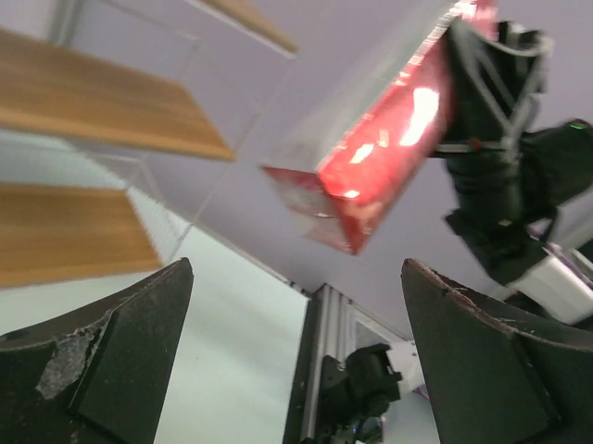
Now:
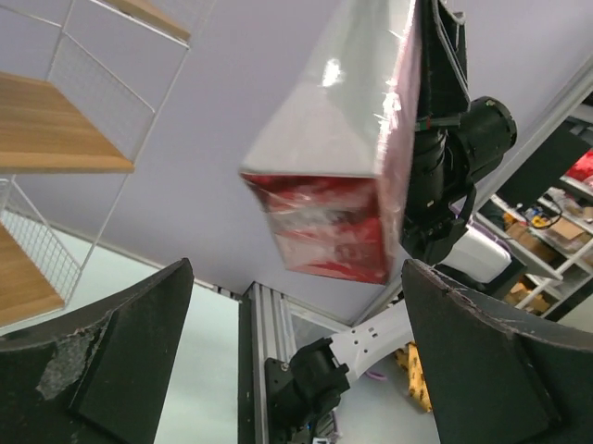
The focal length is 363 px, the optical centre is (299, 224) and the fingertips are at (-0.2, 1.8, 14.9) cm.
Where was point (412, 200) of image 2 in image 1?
[483, 217]
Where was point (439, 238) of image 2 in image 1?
[513, 257]
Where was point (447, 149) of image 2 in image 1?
[527, 171]
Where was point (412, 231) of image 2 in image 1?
[486, 248]
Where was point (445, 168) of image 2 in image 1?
[524, 190]
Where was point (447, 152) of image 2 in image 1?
[528, 174]
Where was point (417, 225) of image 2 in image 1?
[491, 242]
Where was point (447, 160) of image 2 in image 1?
[527, 182]
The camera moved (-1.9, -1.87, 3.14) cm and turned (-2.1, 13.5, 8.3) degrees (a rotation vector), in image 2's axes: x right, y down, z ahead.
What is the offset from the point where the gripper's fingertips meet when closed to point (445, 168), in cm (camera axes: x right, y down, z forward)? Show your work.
In image 1: (524, 190)
Lens distortion: small
With the camera's turn undone = (524, 190) rotated by (2.1, -13.5, -8.3) degrees = (413, 158)
Parallax in x = 413 - 445 = -32 px
Pixels from centre = 413 - 299 = 114 px
Depth = (focal length · move right - pixels from centre · move ahead) / parallax = (363 · (-1.9) - 114 · 3.14) / (-32) = (-689.7 - 357.96) / (-32) = -1047.66 / (-32) = 32.7 cm
Right of the camera = (x - centre x) · depth / focal length = (445 - 299) · 32.7 / 363 = 13.2 cm
Down from the camera = (y - centre y) · depth / focal length = (168 - 224) · 32.7 / 363 = -5.0 cm
Offset = (right, down, depth) - fingertips = (13.2, -5.0, 32.7) - (-0.2, 1.8, 14.9) = (13.4, -6.8, 17.8) cm
Between the fingers? no
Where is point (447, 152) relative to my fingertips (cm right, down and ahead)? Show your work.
In image 1: (528, 174)
Lens distortion: small
With the camera's turn undone = (528, 174) rotated by (2.1, -13.5, -8.3) degrees = (414, 143)
Parallax in x = 414 - 447 = -33 px
Pixels from centre = 414 - 299 = 115 px
Depth = (focal length · move right - pixels from centre · move ahead) / parallax = (363 · (-1.9) - 115 · 3.14) / (-33) = (-689.7 - 361.1) / (-33) = -1050.8 / (-33) = 31.8 cm
Right of the camera ≈ 13.1 cm
Down from the camera ≈ -6.4 cm
Offset = (right, down, depth) - fingertips = (13.1, -6.4, 31.8) - (-0.2, 1.8, 14.9) = (13.3, -8.2, 16.9) cm
Between the fingers? no
